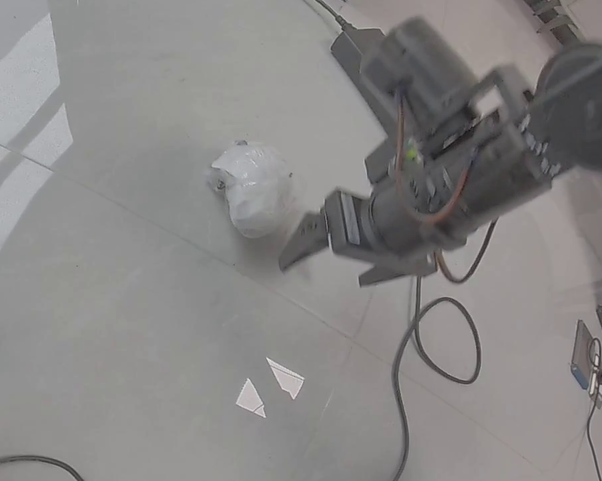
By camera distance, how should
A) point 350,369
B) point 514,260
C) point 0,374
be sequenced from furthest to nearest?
point 514,260 → point 350,369 → point 0,374

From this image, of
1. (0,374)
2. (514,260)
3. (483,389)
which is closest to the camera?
(0,374)

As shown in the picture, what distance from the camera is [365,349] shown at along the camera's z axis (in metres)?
0.436

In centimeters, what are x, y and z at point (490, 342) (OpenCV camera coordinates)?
(33.2, 15.5, 56.6)

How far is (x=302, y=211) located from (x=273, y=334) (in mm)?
158

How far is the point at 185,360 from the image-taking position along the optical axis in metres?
0.327

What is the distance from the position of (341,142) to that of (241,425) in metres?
0.400

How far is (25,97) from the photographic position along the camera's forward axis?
327 mm

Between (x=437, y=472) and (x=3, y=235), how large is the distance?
2.152 feet

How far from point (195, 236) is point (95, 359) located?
6.74 inches

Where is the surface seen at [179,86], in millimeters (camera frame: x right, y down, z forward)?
(-143, -203, 423)

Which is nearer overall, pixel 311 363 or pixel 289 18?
pixel 311 363

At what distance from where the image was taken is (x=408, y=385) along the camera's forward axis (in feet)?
1.499

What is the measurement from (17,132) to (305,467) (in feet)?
1.711

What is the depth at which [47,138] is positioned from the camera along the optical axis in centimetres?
32.6

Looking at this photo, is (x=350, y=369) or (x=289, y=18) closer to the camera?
(x=350, y=369)

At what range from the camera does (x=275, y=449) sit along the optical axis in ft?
1.131

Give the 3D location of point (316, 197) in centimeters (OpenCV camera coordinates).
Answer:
(2.1, -5.6, 46.5)

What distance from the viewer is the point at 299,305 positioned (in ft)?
1.339

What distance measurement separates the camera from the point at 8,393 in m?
0.231

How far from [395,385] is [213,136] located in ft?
1.295

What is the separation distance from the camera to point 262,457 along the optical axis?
1.100 feet

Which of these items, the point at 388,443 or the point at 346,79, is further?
the point at 346,79
